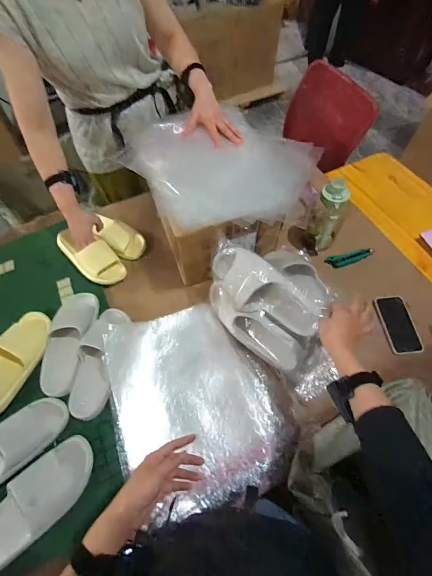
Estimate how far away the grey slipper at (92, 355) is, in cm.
71.2
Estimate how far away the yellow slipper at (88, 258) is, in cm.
87.9
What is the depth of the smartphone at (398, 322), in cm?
77.5
